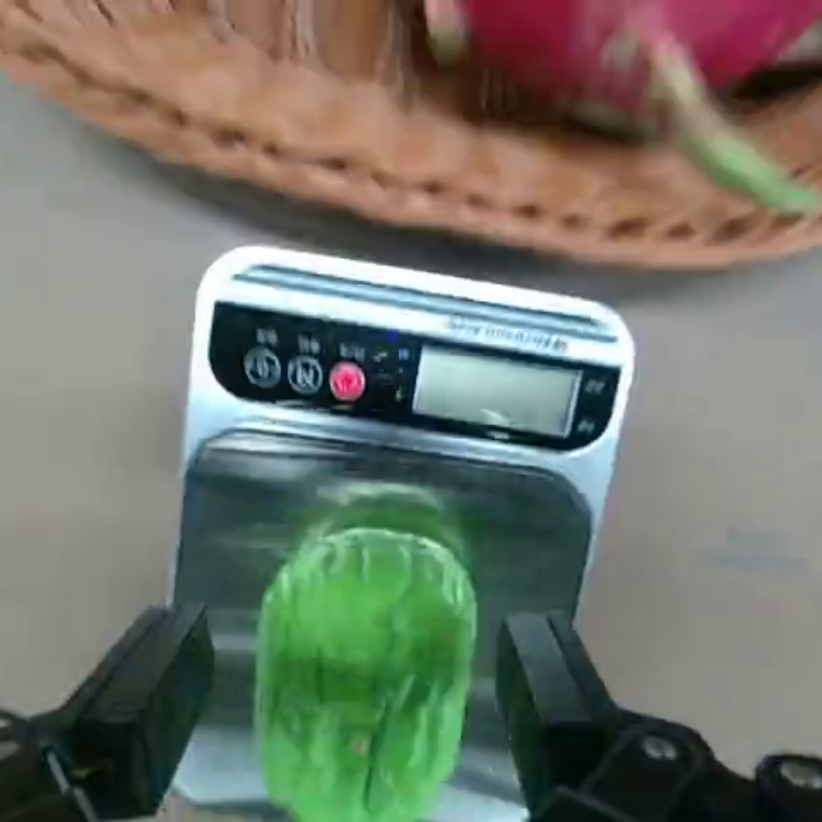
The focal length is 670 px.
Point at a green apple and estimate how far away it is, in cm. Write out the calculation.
Position in the image: (365, 668)
Edge pixels: (256, 669), (468, 682)
Size in the image = √((468 - 256)² + (682 - 669)²) = 212 px
Physical size ≈ 5.4 cm
Distance from the camera = focal length · physical size / size in the image = 670 · 5.4 / 212 = 17.1 cm
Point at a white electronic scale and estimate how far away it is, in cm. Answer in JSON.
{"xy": [410, 283], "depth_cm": 22.3}
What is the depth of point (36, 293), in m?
0.237
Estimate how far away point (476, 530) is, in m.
0.228
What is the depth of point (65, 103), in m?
0.170
